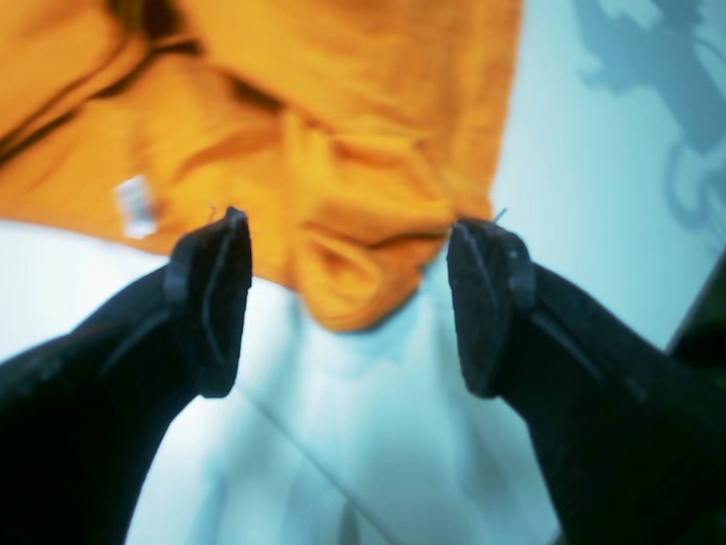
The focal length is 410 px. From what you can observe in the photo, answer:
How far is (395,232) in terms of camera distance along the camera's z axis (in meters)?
0.20

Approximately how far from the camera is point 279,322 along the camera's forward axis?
0.20 m

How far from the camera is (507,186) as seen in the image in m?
0.25

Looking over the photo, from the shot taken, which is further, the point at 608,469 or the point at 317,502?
the point at 317,502

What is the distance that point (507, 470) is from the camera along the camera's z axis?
0.21 metres

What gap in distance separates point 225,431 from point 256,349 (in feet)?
0.13

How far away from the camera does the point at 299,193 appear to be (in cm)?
20.1

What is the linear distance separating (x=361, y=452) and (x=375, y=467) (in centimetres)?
1.0

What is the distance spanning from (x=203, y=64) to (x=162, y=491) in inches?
8.42

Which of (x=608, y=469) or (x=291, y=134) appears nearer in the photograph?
(x=608, y=469)

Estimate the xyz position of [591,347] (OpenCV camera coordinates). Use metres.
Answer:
(0.035, 0.011, 0.063)

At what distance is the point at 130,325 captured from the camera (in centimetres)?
6.6

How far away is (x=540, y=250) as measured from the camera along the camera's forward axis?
0.24 meters

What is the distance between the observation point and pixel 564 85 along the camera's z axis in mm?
277

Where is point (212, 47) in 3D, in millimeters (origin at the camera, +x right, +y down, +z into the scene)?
(-78, -116, 210)

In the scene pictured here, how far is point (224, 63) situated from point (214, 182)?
61mm

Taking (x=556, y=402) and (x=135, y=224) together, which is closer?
(x=556, y=402)

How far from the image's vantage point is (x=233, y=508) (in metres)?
0.18

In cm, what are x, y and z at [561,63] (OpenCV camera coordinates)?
(13.4, -14.1, 28.1)

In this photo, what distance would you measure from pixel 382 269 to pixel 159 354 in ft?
0.46
